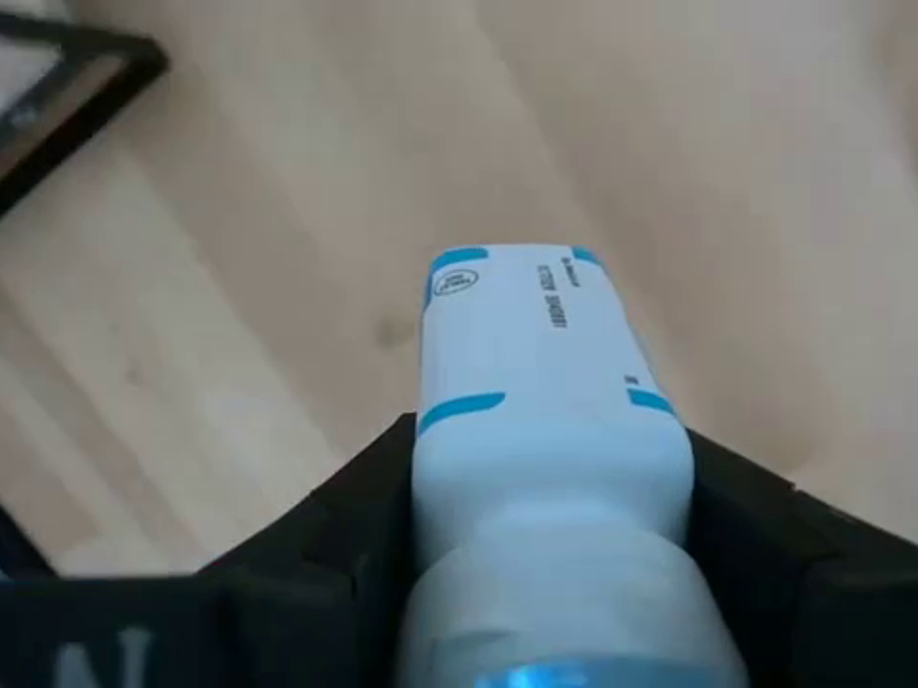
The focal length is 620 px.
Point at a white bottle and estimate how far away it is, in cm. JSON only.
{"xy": [561, 601], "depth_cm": 5.9}
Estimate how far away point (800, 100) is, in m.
0.19
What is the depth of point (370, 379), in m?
0.25
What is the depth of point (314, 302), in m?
0.24
